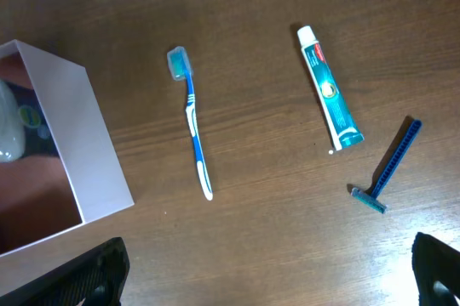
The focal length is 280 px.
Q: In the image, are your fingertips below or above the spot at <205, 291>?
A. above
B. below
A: A.
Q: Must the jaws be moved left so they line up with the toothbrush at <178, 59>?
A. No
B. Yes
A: B.
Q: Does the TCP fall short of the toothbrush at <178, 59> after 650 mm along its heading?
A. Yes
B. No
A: B.
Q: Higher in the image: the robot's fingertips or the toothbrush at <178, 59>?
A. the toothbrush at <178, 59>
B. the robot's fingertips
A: A.
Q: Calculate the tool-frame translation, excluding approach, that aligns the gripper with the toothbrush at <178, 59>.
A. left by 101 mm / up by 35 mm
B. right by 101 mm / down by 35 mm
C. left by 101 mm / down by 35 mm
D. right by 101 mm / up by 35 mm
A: A.
